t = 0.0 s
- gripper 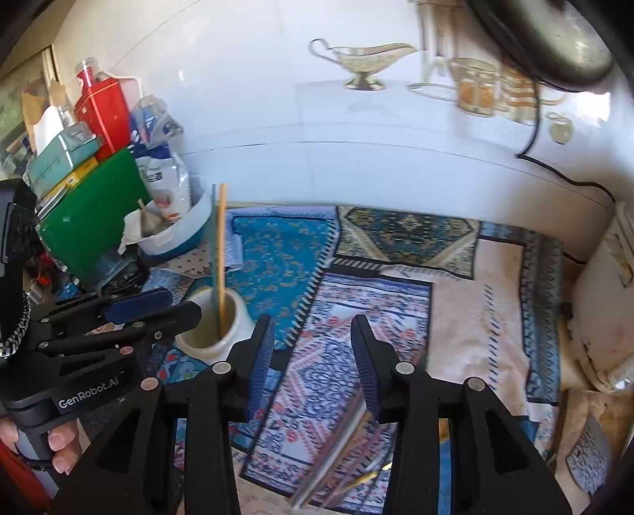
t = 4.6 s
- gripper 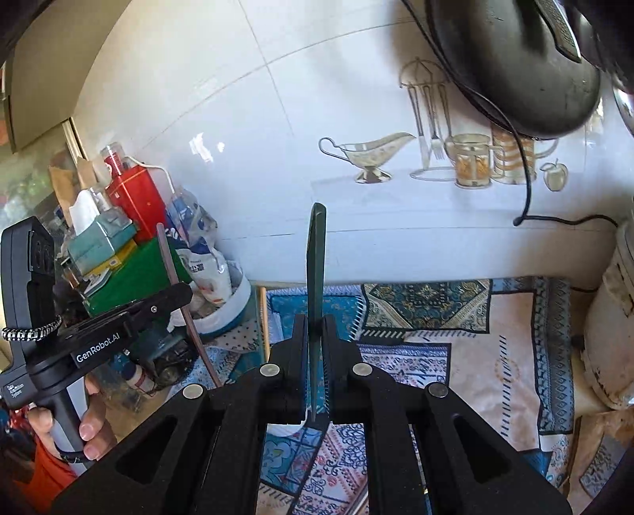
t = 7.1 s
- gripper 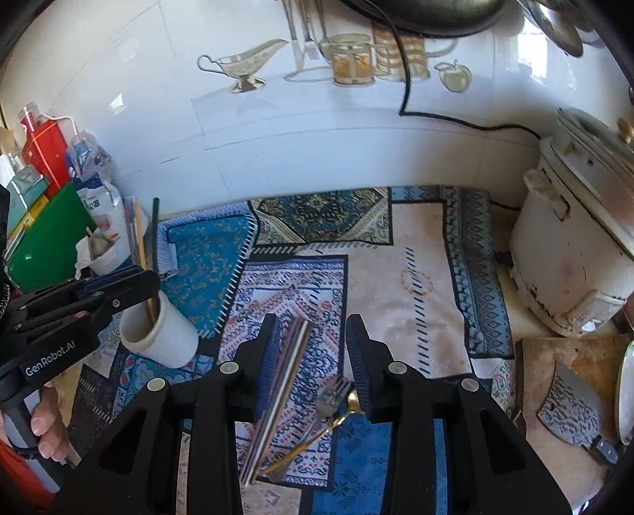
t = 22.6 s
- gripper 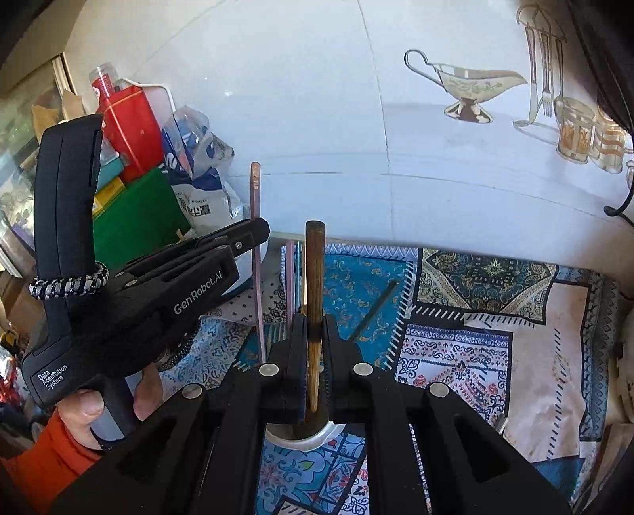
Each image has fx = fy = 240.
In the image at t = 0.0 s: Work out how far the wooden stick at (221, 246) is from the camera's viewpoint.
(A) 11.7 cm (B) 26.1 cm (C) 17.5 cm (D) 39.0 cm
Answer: (B)
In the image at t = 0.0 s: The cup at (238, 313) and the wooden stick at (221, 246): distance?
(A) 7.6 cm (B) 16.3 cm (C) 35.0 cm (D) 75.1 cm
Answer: (A)
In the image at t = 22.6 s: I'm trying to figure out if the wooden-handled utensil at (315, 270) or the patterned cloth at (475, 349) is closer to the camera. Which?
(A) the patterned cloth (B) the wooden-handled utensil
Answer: (B)
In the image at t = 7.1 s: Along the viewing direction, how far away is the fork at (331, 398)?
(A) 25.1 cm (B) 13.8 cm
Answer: (A)
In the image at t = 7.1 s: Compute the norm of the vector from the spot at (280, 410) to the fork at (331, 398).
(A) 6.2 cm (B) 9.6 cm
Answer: (A)
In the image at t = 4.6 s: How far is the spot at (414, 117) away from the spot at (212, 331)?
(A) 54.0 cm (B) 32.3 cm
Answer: (A)
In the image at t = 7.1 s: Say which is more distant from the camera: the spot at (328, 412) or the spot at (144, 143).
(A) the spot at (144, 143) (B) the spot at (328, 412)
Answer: (A)
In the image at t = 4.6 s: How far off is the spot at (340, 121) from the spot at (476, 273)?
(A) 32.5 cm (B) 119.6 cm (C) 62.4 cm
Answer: (A)
